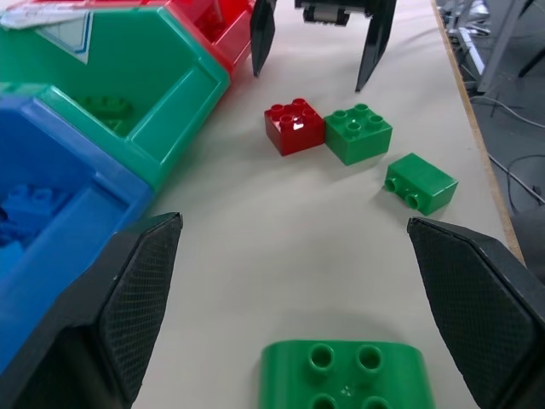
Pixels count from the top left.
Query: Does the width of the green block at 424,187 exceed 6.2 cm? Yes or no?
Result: No.
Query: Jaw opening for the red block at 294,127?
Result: About 3.9 cm.
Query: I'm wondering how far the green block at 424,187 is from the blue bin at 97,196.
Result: About 16.5 cm.
